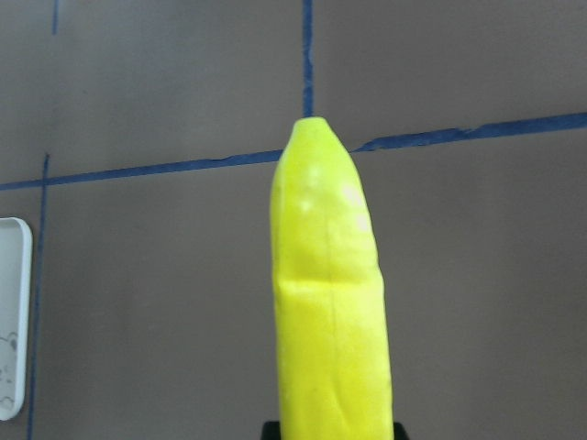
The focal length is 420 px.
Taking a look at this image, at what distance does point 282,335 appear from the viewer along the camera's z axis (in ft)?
0.38

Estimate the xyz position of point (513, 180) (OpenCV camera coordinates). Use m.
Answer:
(0.149, -0.026, 0.288)

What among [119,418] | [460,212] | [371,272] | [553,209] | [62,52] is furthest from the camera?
[62,52]

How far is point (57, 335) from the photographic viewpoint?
0.53 meters

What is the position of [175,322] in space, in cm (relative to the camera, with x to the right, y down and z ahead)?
(-12.1, 10.5, 43.0)

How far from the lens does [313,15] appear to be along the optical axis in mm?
378

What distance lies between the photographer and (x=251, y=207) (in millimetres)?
394

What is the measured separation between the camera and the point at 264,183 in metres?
0.39

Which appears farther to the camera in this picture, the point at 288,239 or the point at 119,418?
the point at 119,418

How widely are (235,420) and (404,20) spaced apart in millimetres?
371

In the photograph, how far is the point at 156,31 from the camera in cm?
48.0

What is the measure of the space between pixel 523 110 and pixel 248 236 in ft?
0.80

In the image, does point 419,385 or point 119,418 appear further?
point 119,418

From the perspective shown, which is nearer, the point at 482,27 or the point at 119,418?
the point at 482,27

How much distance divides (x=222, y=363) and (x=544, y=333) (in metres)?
0.27

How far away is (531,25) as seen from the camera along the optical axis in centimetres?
29.0

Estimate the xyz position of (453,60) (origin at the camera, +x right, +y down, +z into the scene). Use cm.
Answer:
(11.8, -11.7, 31.4)

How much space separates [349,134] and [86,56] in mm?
391

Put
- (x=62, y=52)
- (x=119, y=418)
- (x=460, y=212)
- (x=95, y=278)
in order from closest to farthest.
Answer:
(x=460, y=212) → (x=119, y=418) → (x=95, y=278) → (x=62, y=52)

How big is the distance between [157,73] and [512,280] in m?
0.41

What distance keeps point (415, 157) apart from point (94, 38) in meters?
0.44

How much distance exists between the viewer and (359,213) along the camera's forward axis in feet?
0.40

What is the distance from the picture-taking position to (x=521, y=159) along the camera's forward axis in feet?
0.94
